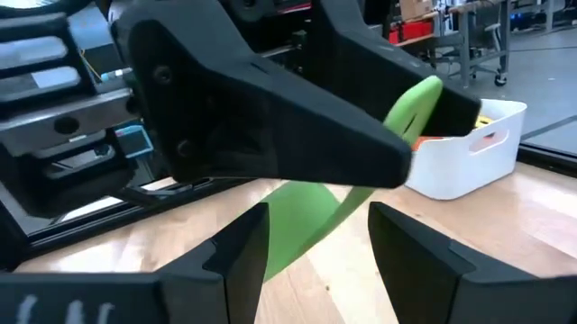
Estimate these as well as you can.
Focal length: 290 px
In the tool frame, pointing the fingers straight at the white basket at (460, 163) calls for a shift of 17.2 cm to the right and 5.3 cm down.
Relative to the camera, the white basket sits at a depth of 31.2 cm.
